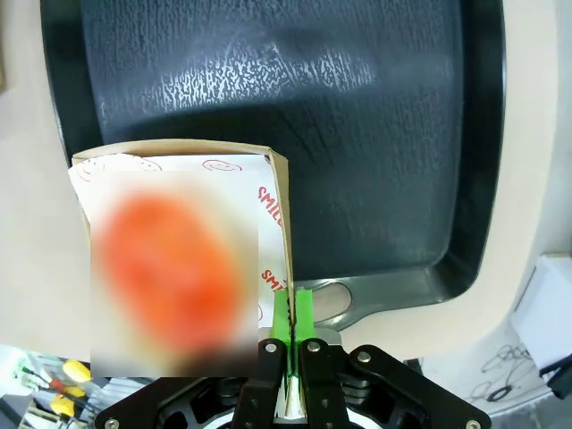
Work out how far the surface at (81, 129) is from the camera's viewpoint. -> 18.1 cm
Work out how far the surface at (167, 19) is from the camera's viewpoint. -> 16.1 cm
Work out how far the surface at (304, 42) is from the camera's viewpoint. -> 17.1 cm
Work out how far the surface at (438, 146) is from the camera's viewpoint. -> 19.9 cm
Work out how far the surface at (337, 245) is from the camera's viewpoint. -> 23.6 cm
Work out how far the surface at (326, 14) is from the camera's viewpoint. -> 16.2 cm
